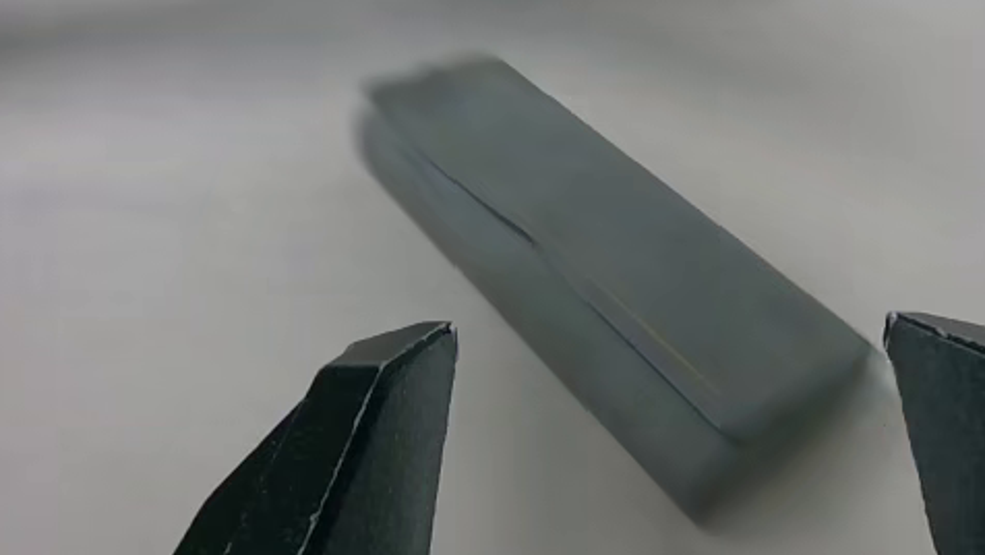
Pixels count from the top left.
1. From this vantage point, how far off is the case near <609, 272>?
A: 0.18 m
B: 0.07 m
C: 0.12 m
A
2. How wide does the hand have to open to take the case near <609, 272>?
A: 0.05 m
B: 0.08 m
A
